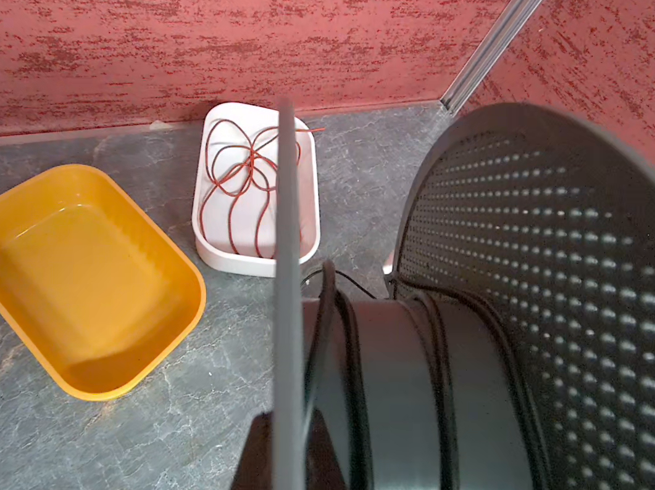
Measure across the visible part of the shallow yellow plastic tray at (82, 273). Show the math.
Real span ≈ 24.3 cm
Edges: (9, 190), (158, 362)
Span in the image = √((158 − 9)² + (362 − 190)²) = 228 px
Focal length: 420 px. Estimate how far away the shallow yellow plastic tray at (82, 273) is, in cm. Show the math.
Distance from the camera = focal length × real span / span in the image = 420 × 24.3 / 228 = 44.8 cm
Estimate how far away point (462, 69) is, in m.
0.867
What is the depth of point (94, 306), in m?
0.479
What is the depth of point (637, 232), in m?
0.077
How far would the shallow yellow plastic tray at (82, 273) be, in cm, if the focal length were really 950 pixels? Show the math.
Distance from the camera = focal length × real span / span in the image = 950 × 24.3 / 228 = 101.2 cm
